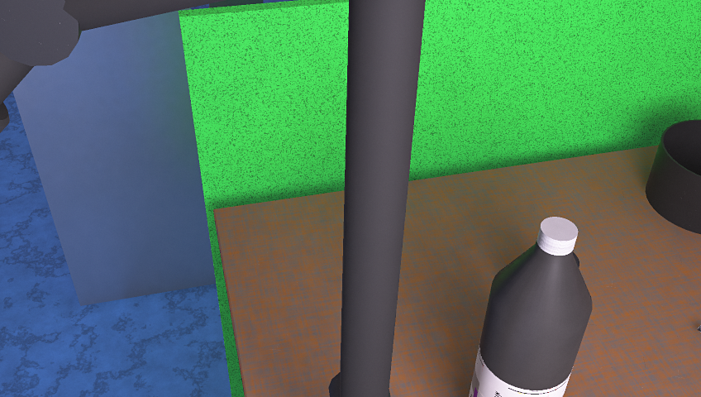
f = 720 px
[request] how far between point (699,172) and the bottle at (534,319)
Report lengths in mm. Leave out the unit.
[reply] 715
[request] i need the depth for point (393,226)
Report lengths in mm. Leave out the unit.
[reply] 471
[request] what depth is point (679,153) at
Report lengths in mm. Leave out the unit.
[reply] 1158
